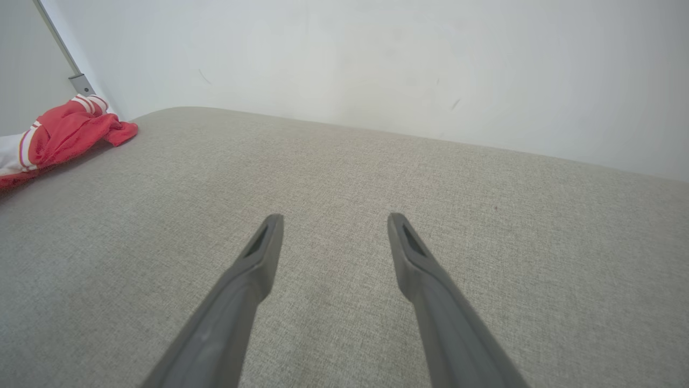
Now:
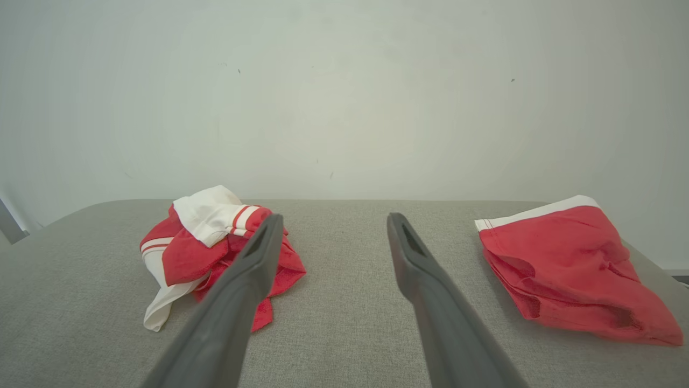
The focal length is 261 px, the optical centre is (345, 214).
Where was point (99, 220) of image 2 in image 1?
[160, 126]
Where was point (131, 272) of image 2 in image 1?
[166, 208]
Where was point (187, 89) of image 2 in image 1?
out of view
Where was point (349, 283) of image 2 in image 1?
[525, 336]
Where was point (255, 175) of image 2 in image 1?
[348, 89]
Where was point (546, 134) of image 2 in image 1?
out of view
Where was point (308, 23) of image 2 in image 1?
out of view
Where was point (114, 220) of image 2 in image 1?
[174, 127]
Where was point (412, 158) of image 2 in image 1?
[614, 89]
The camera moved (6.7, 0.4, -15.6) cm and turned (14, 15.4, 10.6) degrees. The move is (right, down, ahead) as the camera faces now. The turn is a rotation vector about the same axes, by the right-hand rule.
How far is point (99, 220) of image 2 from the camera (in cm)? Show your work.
Match in image 1: (160, 126)
Lens distortion: too large to triangulate
Depth ≈ 47.6 cm
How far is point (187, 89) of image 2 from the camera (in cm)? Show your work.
Match in image 1: out of view, so can't triangulate
Depth ≈ 57.1 cm
